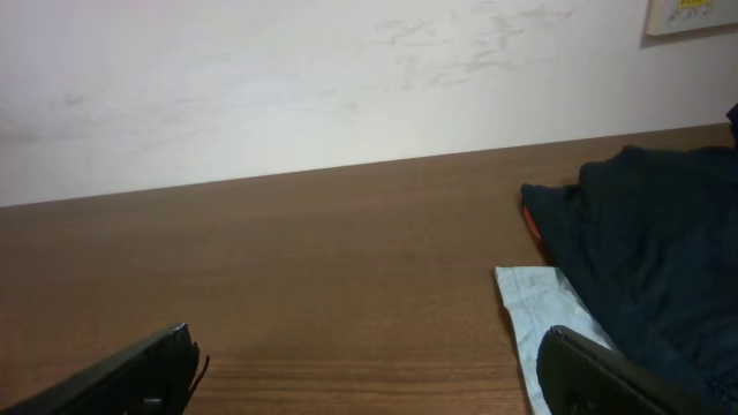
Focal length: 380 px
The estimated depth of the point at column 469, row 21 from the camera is 0.525 metres.
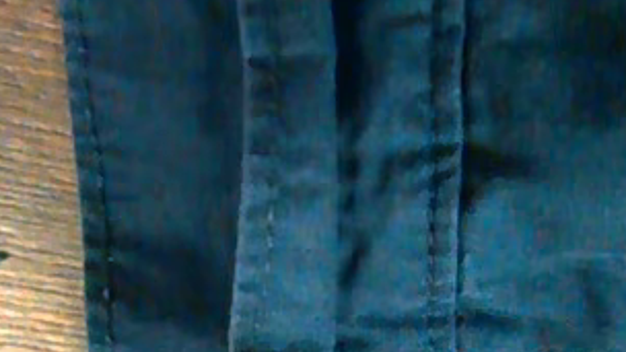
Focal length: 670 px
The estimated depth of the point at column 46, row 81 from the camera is 0.099 metres.
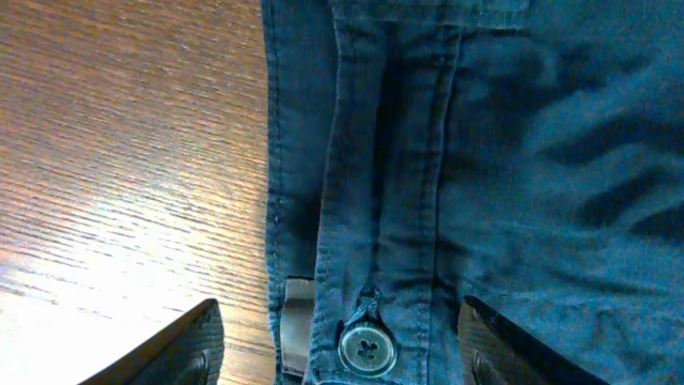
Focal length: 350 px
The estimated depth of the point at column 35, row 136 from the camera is 0.108 metres.
